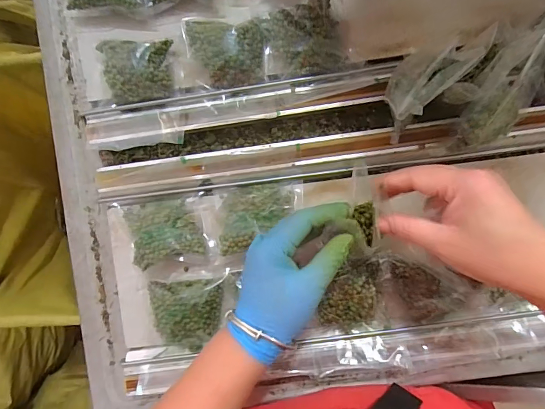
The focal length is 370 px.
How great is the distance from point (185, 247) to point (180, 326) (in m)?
0.09

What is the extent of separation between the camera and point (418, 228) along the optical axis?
290mm

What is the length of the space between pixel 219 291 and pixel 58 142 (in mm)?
265

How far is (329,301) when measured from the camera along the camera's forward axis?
15.65 inches

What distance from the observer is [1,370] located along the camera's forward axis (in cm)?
89.3

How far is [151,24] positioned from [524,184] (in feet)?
1.51

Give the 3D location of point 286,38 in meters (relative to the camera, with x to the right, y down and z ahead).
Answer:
(0.015, -0.175, 0.391)

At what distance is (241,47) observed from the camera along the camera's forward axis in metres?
0.40

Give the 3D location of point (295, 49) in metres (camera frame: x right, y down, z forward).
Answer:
(0.024, -0.163, 0.392)

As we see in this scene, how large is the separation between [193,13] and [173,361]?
0.40 m

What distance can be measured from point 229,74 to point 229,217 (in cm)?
15.6

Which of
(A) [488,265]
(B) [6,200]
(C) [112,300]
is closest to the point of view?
(A) [488,265]

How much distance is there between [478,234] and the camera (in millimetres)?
259

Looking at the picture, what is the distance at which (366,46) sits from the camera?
43.7cm

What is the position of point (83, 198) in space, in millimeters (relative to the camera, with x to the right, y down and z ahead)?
(-230, -8, 454)

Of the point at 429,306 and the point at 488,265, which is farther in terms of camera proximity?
the point at 429,306

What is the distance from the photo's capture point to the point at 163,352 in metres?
0.42

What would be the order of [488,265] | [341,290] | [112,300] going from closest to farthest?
1. [488,265]
2. [341,290]
3. [112,300]

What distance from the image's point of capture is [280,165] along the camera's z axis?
0.41 m

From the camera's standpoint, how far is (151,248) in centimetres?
39.4

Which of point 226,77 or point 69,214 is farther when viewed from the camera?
point 69,214

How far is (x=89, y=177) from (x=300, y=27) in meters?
0.30
